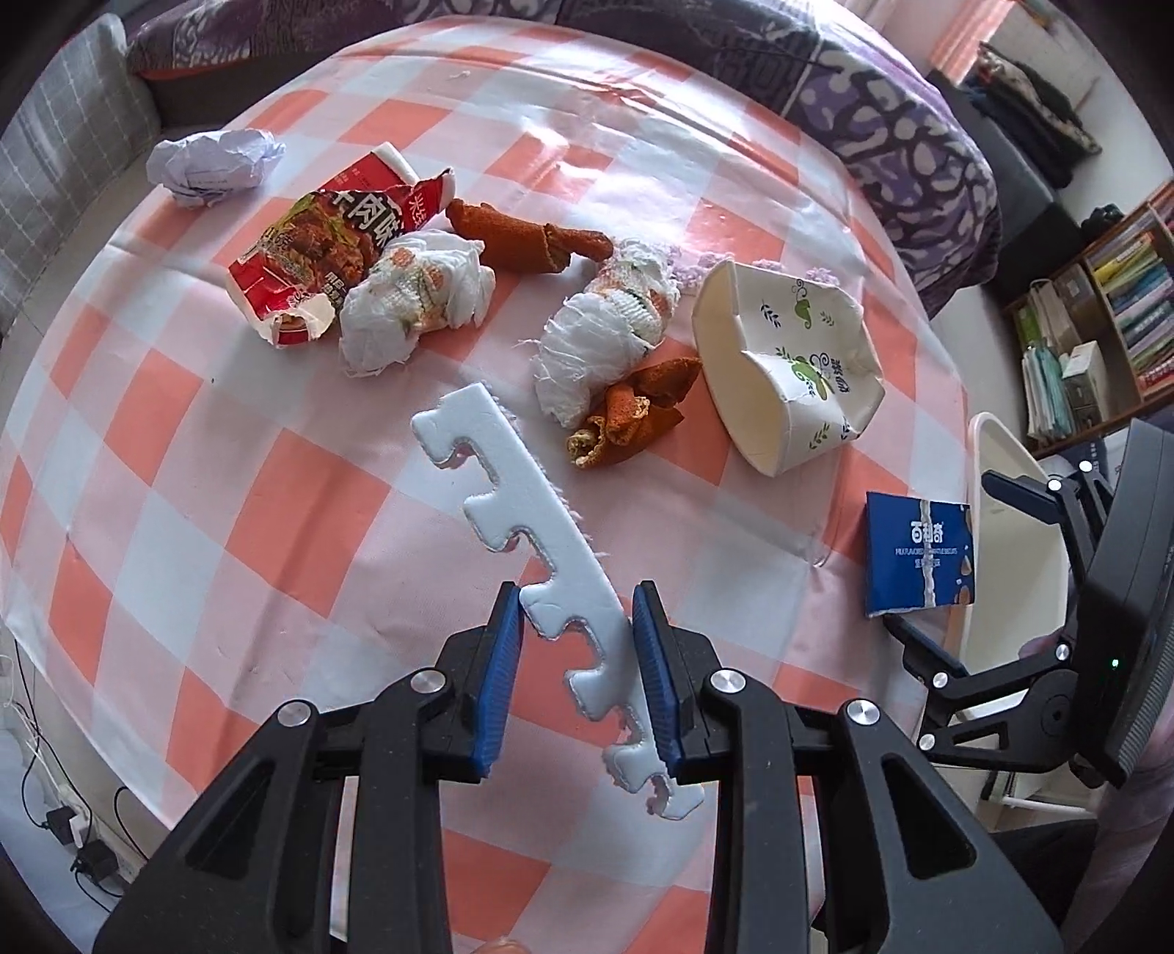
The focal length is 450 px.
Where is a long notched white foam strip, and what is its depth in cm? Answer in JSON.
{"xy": [467, 422], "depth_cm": 11.9}
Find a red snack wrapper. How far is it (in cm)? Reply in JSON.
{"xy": [291, 282], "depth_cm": 13.2}
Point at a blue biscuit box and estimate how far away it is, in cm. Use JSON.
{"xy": [919, 558], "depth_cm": 16.7}
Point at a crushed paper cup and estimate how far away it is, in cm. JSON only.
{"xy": [789, 356], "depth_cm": 17.0}
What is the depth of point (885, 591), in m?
0.162
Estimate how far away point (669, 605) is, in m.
0.162
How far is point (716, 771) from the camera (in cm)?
6.4
